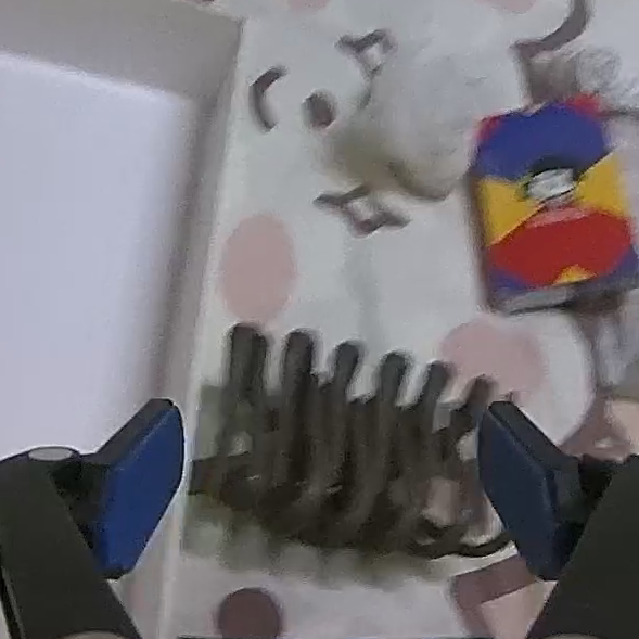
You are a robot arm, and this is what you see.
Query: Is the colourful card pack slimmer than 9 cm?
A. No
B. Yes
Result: B
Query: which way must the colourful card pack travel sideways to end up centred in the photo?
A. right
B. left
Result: B
